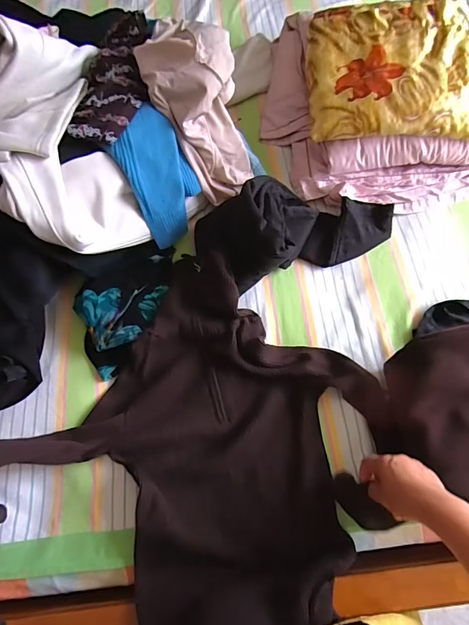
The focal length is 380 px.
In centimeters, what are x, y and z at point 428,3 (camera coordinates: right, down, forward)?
(39.5, -63.2, 77.7)

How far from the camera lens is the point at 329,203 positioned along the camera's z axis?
0.808 m

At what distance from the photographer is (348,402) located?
668mm

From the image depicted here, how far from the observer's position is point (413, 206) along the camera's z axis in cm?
81.6

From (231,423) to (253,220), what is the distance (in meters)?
0.350

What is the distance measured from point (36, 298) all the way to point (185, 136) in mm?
402

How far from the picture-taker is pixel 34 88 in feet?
2.165

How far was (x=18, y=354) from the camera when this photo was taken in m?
0.683

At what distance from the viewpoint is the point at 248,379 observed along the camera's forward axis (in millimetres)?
671

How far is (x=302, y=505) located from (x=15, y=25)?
0.854 metres

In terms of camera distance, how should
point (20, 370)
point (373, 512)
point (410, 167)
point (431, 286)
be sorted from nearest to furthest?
point (373, 512) → point (20, 370) → point (431, 286) → point (410, 167)

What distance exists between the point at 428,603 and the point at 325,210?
0.700 metres

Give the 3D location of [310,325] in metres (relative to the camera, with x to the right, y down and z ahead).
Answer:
(0.145, 0.024, 0.728)

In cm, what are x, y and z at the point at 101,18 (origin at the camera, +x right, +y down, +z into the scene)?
(-37.6, -83.5, 107.8)

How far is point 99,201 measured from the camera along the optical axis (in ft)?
2.220

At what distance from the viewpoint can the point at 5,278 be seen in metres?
0.661

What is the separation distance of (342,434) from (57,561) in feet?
1.634

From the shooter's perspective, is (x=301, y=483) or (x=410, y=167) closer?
(x=301, y=483)

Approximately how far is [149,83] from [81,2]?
2.545 feet

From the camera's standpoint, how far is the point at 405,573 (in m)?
0.560

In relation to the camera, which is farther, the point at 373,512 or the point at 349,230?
the point at 349,230

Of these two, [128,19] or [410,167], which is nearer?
[128,19]

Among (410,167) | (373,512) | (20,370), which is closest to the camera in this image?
(373,512)
